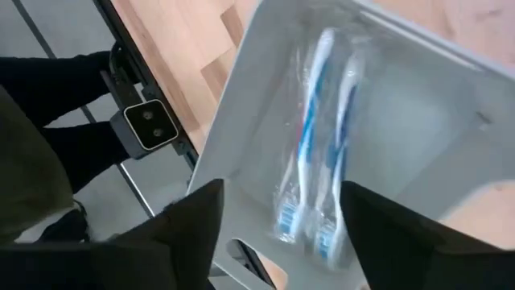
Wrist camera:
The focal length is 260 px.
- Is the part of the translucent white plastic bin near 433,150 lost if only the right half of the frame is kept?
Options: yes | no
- no
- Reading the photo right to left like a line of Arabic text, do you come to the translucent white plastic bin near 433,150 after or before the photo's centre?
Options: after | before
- before
